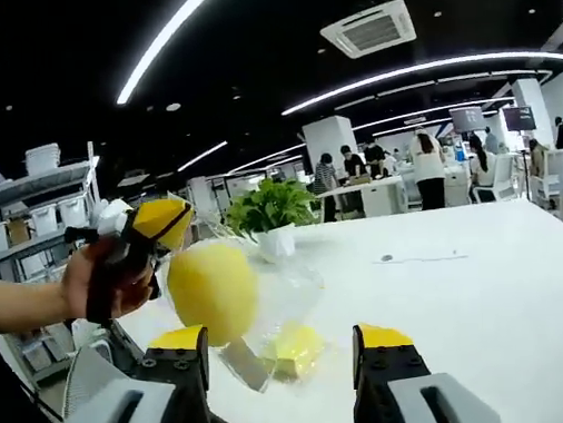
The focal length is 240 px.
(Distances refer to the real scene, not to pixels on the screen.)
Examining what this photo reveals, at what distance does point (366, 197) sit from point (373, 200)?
109 millimetres

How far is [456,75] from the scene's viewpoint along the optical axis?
3.315 metres

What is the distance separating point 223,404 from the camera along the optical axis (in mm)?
256

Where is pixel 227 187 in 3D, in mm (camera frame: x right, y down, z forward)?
(-1245, -561, 5319)

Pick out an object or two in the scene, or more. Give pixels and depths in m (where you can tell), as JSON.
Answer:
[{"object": "white table", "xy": [503, 296]}, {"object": "potted plant", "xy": [273, 203], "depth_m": 0.879}, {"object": "round yellow silicone block", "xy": [211, 287]}]

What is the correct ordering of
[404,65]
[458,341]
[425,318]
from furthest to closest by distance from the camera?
[404,65]
[425,318]
[458,341]

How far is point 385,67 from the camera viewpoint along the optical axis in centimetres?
310.9

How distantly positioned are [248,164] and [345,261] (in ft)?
17.251

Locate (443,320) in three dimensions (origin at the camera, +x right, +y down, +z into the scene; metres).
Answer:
(0.284, 0.185, 0.305)

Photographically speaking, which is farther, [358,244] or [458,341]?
[358,244]

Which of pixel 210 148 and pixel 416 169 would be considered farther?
pixel 210 148

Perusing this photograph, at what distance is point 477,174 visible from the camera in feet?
6.477

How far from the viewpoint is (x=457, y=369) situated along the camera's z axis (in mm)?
193

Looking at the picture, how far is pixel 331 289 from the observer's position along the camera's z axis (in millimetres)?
567

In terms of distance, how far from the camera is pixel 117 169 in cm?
431.3

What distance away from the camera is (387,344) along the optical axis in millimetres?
77

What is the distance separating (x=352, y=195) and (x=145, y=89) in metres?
3.568

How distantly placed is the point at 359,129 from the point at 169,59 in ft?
17.766
